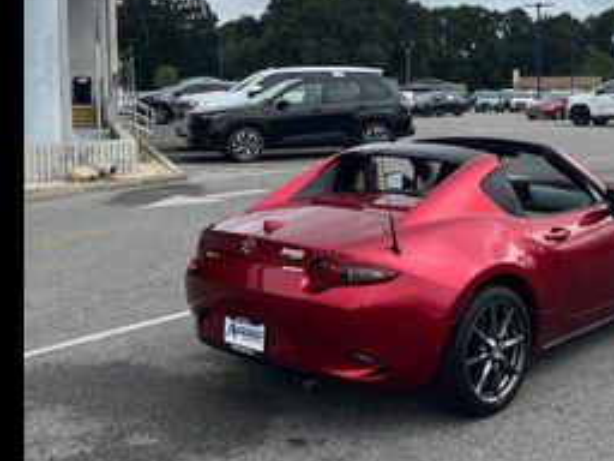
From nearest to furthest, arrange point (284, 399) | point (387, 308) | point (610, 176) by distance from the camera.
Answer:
point (387, 308) → point (284, 399) → point (610, 176)

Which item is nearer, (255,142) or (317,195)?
(317,195)

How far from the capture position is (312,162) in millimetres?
16668

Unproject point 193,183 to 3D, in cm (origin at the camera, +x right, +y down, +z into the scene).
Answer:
(-174, -74, 1406)

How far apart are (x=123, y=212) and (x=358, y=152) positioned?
21.6 feet

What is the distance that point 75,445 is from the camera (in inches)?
169

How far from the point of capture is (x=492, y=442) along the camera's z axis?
3.94 metres

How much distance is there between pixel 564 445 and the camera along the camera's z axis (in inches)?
152

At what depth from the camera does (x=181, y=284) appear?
24.3ft

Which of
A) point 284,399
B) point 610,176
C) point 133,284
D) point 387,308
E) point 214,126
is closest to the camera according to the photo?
point 387,308

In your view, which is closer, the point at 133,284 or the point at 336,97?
the point at 133,284

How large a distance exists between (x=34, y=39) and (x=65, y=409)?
11156 mm

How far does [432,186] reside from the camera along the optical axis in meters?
4.76

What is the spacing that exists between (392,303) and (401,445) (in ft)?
2.10

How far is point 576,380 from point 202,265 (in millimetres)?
2069

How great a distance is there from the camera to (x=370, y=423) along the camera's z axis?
4.29 m

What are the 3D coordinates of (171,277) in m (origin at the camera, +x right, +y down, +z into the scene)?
(-1.11, 0.38, 7.70)

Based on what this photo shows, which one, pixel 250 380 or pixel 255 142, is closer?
pixel 250 380

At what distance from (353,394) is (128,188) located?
9781 millimetres

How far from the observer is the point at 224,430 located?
14.3 ft

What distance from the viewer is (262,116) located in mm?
16990

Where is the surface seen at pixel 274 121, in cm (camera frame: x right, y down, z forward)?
(-62, -209, 1698)

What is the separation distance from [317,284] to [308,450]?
2.39ft
